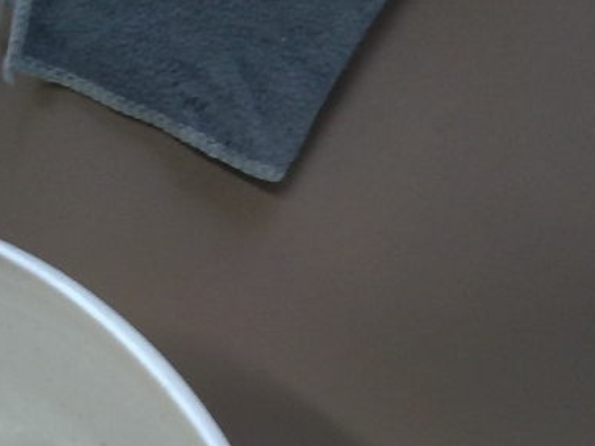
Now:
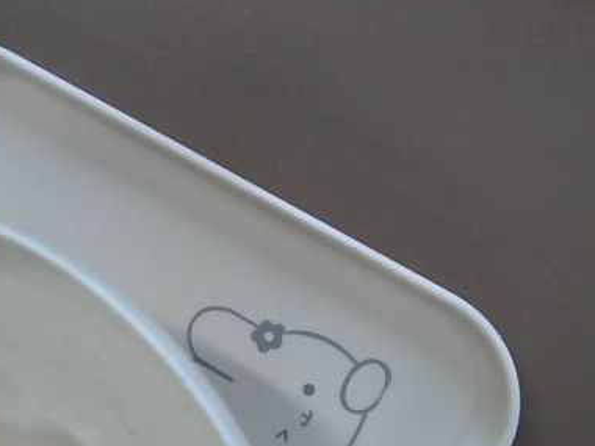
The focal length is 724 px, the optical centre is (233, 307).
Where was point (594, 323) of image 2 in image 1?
hidden
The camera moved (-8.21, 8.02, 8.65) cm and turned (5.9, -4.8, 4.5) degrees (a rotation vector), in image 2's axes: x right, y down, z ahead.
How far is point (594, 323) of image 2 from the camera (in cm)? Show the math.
Match in image 1: hidden, so can't triangulate
Depth by eye ≈ 20.1 cm
